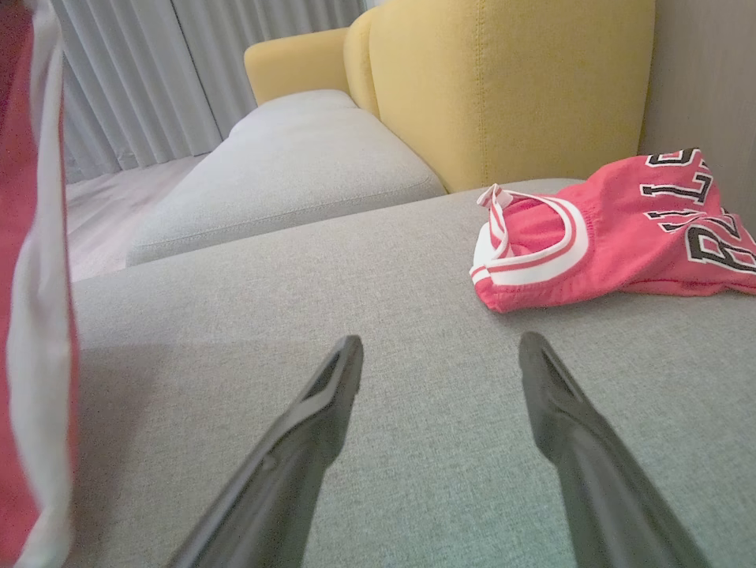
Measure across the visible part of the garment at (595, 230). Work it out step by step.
Real span: about 19.4 cm
Edge pixels: (478, 236), (742, 223)
Span in the image = sqrt((742 - 478)^2 + (236 - 223)^2) = 264 px
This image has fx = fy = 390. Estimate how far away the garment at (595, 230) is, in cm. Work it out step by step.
Distance from the camera = focal length * real span / span in the image = 390 * 19.4 / 264 = 28.7 cm
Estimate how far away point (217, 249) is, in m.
0.412
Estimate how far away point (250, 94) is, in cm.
320.1
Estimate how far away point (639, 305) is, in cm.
25.4
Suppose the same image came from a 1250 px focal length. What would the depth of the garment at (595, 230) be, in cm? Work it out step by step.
Distance from the camera = focal length * real span / span in the image = 1250 * 19.4 / 264 = 91.9 cm
